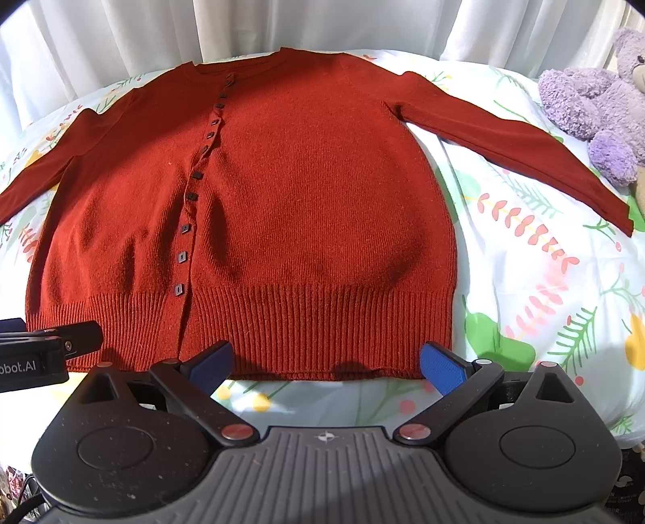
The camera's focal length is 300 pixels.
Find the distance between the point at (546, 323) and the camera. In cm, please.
24.2 centimetres
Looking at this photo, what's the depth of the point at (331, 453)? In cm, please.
5.2 centimetres
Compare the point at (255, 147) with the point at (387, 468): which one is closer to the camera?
the point at (387, 468)
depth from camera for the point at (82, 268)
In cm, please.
24.5 centimetres
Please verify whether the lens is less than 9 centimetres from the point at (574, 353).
no
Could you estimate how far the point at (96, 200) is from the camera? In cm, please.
28.7 centimetres
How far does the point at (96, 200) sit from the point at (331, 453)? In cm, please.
39.3 centimetres
